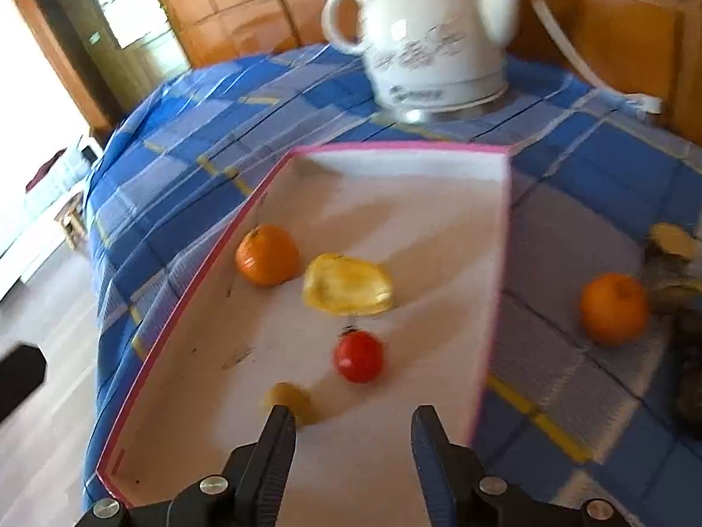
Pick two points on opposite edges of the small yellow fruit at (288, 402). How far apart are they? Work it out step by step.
Actual span ≈ 3.0 cm
Endpoints: (267, 392), (317, 417)
Apparent span = √((317 − 267)² + (417 − 392)²) = 56 px
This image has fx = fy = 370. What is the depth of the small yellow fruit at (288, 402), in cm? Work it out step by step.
Depth = focal length × actual span / apparent span = 370 × 3.0 / 56 = 19.8 cm
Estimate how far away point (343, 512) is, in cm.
15.8
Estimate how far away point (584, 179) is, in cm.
23.7
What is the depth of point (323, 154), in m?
0.299
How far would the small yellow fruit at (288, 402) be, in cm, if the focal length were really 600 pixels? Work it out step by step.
Depth = focal length × actual span / apparent span = 600 × 3.0 / 56 = 32.1 cm
